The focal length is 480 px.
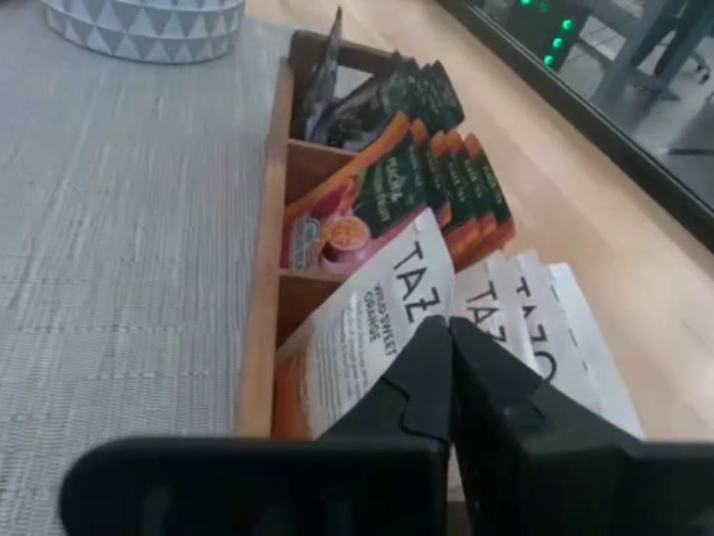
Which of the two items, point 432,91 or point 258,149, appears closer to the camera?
point 432,91

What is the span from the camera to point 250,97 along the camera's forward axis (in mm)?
317

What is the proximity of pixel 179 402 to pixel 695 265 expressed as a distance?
333mm

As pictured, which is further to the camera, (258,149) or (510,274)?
(258,149)

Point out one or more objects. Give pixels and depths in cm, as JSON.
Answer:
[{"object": "leaning white sachet", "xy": [368, 319], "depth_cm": 13.2}]

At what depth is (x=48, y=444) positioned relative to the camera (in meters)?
0.14

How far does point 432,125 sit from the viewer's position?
0.20 metres

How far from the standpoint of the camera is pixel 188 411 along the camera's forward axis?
0.518 ft

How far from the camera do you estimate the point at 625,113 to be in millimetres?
3110

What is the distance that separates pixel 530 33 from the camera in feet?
10.94

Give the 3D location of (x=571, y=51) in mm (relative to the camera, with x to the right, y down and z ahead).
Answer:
(1544, -1554, 3328)

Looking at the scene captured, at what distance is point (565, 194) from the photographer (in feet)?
1.11

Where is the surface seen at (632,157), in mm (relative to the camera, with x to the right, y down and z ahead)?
(234, -94, 389)

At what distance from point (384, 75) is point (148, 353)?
0.551ft

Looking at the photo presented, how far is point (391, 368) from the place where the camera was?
79 mm

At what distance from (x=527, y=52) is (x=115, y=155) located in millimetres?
445

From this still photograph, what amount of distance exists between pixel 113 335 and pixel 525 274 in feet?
0.45

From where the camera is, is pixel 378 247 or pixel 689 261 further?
pixel 689 261
